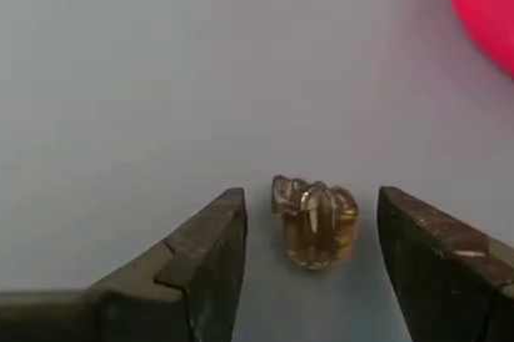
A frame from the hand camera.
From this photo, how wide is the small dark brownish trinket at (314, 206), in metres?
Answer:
About 0.018 metres.
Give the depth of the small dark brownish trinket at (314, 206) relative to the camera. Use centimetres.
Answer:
9.8 centimetres from the camera.
